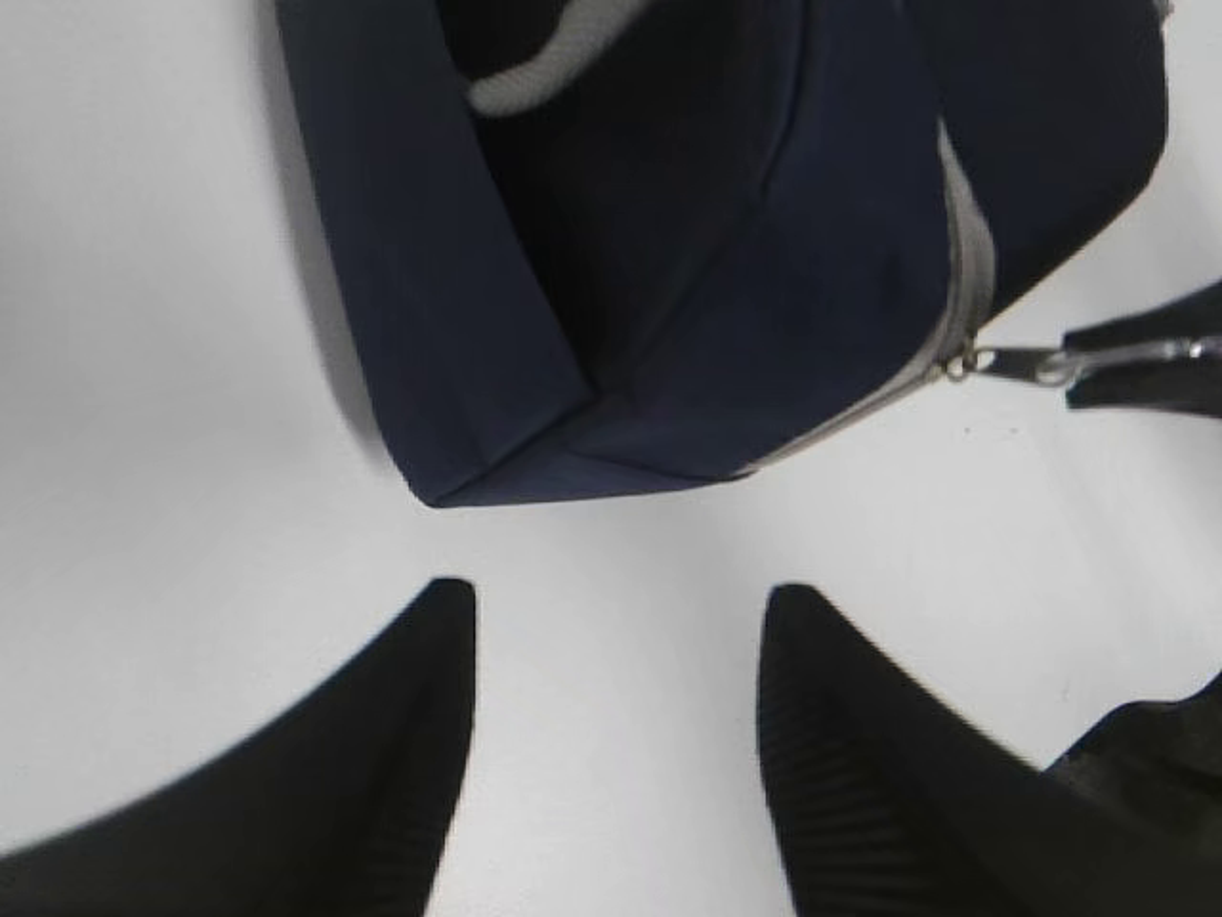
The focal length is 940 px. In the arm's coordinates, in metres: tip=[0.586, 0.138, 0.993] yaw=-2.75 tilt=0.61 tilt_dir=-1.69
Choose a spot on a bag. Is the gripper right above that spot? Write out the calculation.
Bag: pixel (732, 220)
Spot straight below the gripper: (404, 610)
Error right in the image ≈ 0.036 m
Error up in the image ≈ 0.082 m
Image right, in the arm's axes = (cos(yaw), sin(yaw)) = (cos(-2.75), sin(-2.75)) = (-0.924, -0.382)
Image up, in the arm's axes = (-sin(yaw), cos(yaw)) = (0.382, -0.924)
Move = error right × image right + error up × image up = 0.036 × (-0.924, -0.382) + 0.082 × (0.382, -0.924) = (-0.002, -0.090) m
Target = tip + move = (0.586, 0.138) + (-0.002, -0.090) = (0.584, 0.048) m
Length of the move = √((-0.002)² + (-0.090)²) = 0.090 m
Lined up (within 0.02 m)? 0.090 ≥ 0.02, so no
